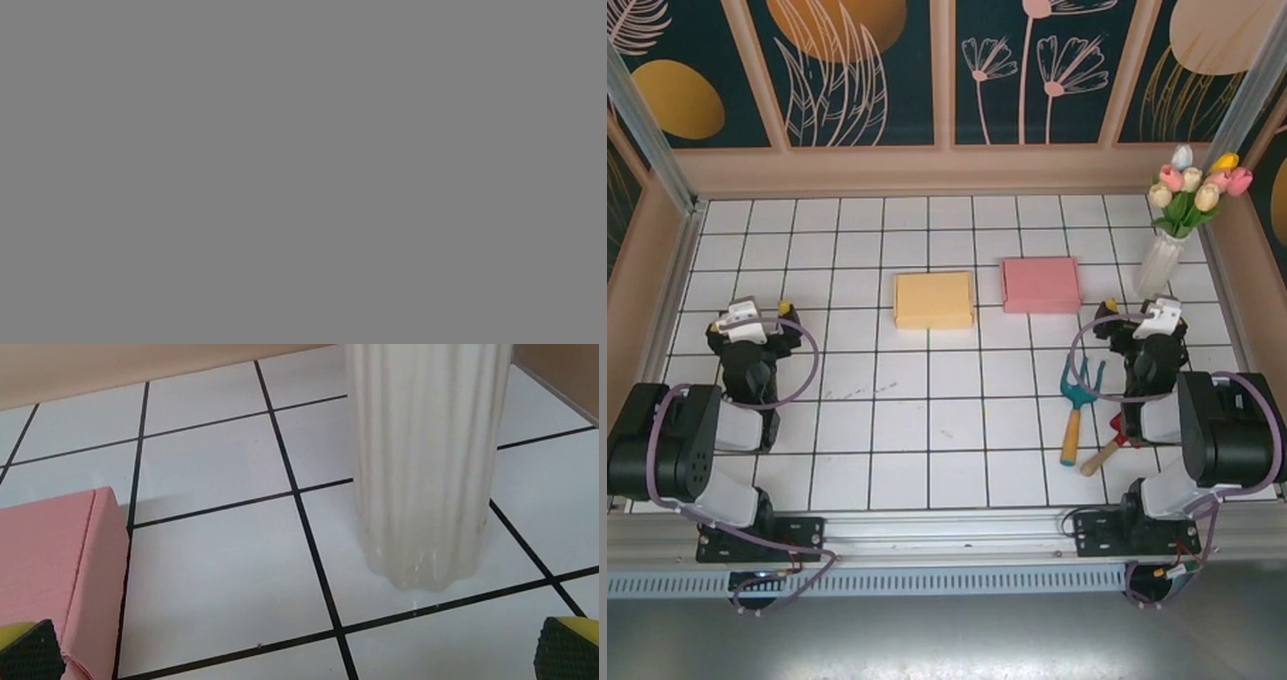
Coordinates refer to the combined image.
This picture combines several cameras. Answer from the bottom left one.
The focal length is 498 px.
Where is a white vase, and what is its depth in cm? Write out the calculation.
Position in the image: (431, 410)
Opposite edges: (348, 364), (508, 376)
Span in pixels = sqrt((508 - 348)^2 + (376 - 364)^2) = 160 px
Physical span: about 5.6 cm
Depth = focal length * physical span / span in pixels = 498 * 5.6 / 160 = 17.4 cm
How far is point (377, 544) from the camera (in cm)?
22.5
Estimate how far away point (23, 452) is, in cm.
37.7
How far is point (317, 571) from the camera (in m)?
0.246
